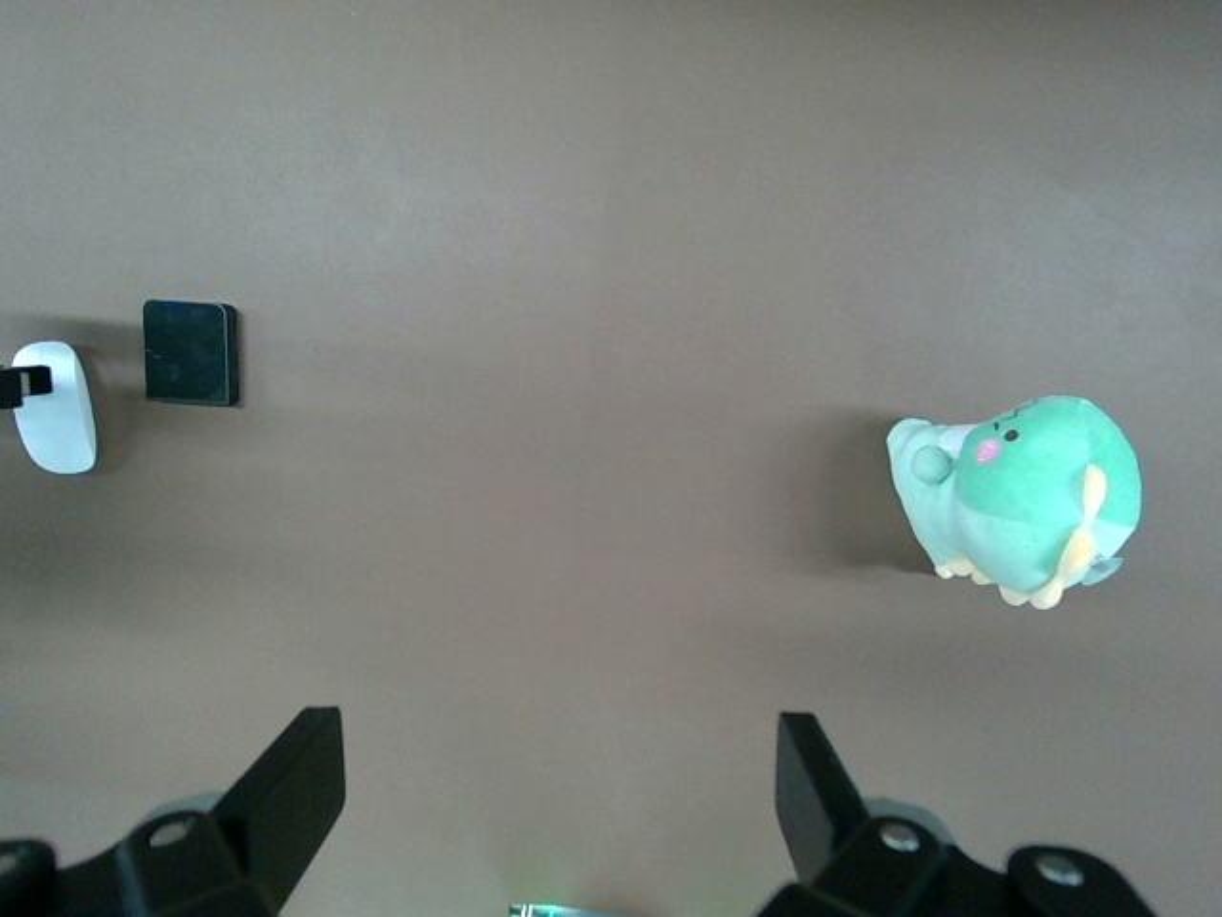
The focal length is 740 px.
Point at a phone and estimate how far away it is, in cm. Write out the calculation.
Location: (189, 354)
Edges: (191, 302), (191, 404)
Size in pixels = 404 − 302 = 102 px
True size ≈ 8.4 cm
Depth = focal length × true size / size in pixels = 740 × 8.4 / 102 = 60.9 cm
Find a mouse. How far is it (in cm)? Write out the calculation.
Location: (54, 405)
Edges: (48, 342), (59, 472)
Size in pixels = √((59 − 48)² + (472 − 342)²) = 130 px
True size ≈ 11.0 cm
Depth = focal length × true size / size in pixels = 740 × 11.0 / 130 = 62.6 cm
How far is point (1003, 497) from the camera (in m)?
0.456
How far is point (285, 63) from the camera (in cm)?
58.0
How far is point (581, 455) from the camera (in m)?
0.622
